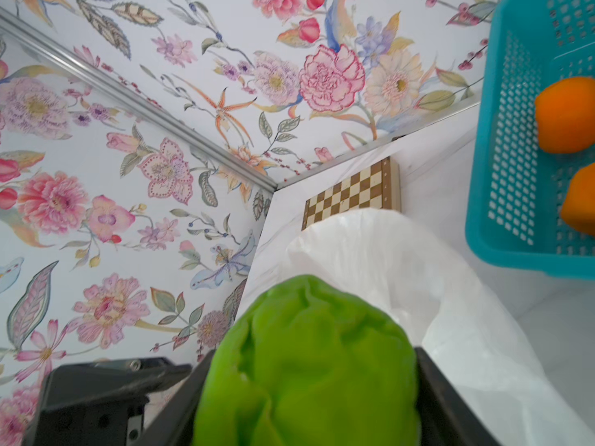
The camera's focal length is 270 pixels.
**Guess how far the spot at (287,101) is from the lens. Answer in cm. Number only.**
61.9

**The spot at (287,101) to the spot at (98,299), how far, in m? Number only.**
0.611

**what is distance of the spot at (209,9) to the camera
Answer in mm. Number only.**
479

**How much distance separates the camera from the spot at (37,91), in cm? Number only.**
63.5

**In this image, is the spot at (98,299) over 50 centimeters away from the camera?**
Yes.

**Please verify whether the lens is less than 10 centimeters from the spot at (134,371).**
No.

